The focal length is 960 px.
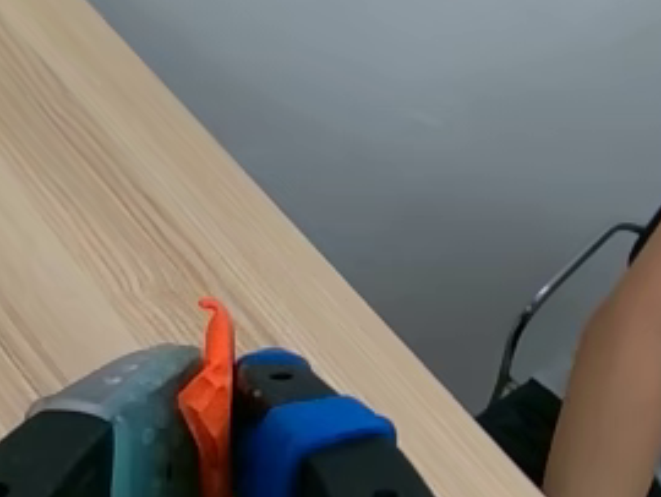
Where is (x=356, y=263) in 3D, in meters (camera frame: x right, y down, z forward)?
(0.029, 0.019, 1.106)

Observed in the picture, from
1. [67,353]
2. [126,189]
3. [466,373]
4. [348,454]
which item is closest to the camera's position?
[348,454]

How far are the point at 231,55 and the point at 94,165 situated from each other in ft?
1.154

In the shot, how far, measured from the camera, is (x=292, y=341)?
1.864 ft

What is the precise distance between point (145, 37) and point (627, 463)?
0.589 meters

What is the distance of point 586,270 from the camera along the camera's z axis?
3.324 feet

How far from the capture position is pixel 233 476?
0.121m

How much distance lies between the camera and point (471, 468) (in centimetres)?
53.9

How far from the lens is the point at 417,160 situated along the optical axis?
101.1 cm

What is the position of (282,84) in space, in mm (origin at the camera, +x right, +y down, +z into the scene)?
(-47, -158, 966)

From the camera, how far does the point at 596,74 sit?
36.89 inches

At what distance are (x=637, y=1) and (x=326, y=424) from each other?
2.846ft

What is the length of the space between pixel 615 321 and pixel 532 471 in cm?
16.3

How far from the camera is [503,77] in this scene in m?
0.945

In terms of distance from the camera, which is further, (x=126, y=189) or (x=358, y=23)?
(x=358, y=23)

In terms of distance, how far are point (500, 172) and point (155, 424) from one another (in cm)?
93.3

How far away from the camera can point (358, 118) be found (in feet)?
3.234

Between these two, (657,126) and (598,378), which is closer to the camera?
(598,378)

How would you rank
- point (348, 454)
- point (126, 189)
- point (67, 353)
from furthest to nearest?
point (126, 189) > point (67, 353) > point (348, 454)

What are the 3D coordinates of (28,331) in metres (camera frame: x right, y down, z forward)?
(-0.163, 0.045, 0.513)

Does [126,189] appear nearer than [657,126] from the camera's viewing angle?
Yes

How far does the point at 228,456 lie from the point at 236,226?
1.678 ft

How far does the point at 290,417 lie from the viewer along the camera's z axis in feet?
0.340
